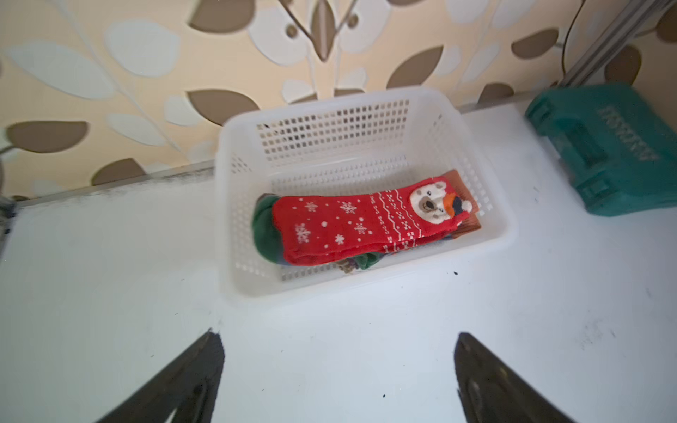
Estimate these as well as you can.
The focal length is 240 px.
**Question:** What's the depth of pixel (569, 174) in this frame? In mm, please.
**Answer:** Roughly 437 millimeters from the viewpoint.

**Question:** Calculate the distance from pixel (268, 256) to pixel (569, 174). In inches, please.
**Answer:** That's roughly 21.6 inches.

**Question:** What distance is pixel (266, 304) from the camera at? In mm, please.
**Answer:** It's about 238 millimeters away.

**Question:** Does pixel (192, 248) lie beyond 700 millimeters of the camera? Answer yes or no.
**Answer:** No

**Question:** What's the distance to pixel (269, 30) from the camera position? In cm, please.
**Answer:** Roughly 33.1 centimeters.

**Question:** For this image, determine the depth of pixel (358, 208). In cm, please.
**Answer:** That's 33.7 centimeters.

